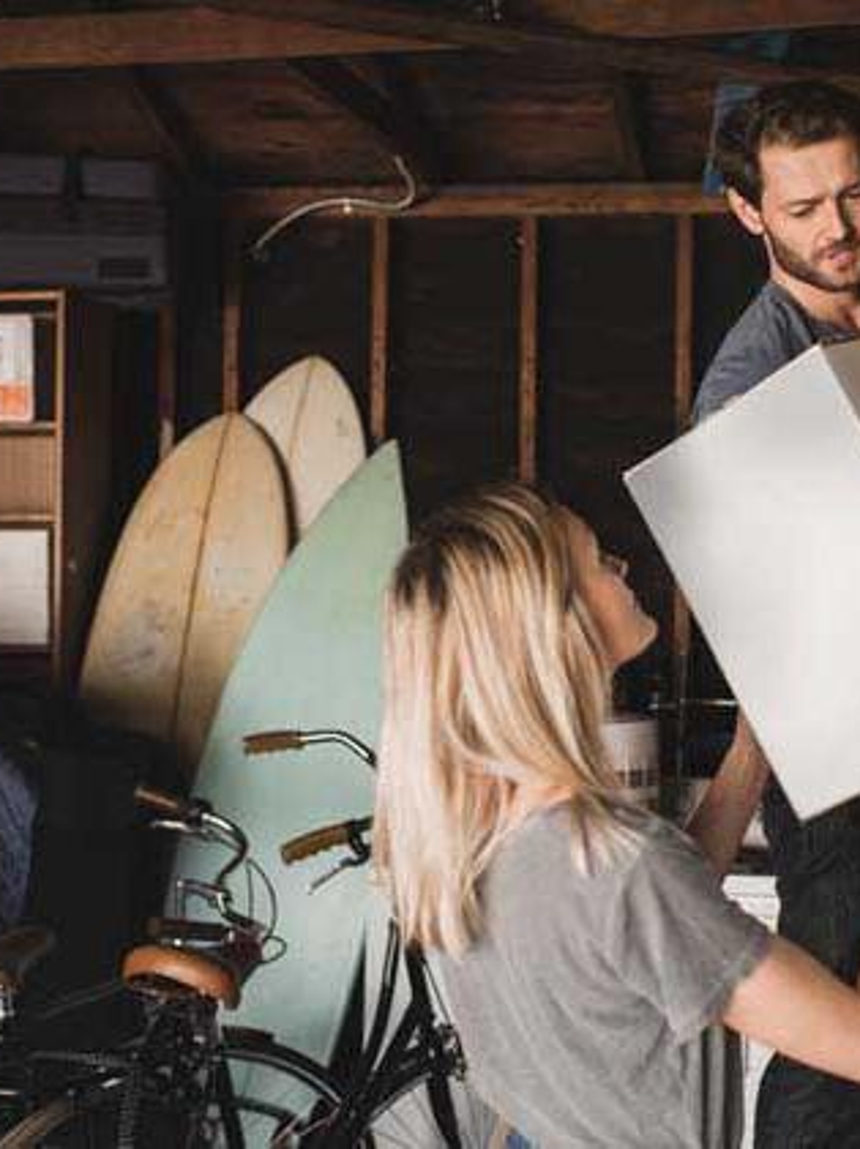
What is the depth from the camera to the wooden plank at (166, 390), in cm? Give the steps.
Edges: (165, 304), (165, 455)
True span across the line of sight: about 38.9 cm
Span in the image = 455 - 304 = 151 px
Focal length: about 1680 px
Distance = focal length * true span / span in the image = 1680 * 38.9 / 151 = 432.8 cm
